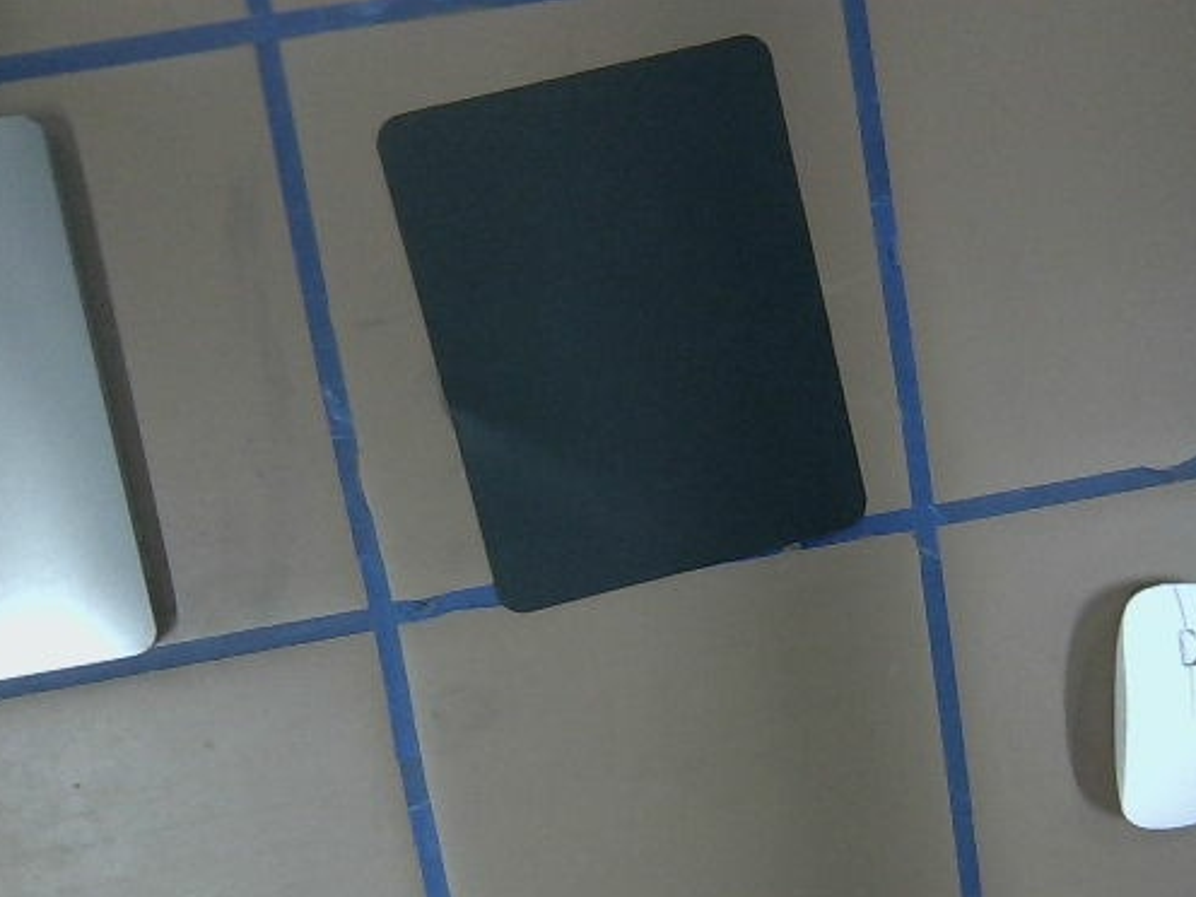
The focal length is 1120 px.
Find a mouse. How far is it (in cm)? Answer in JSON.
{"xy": [1182, 669], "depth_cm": 49.3}
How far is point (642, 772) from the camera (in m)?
0.50
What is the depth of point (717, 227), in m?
0.47
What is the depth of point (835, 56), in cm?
46.4
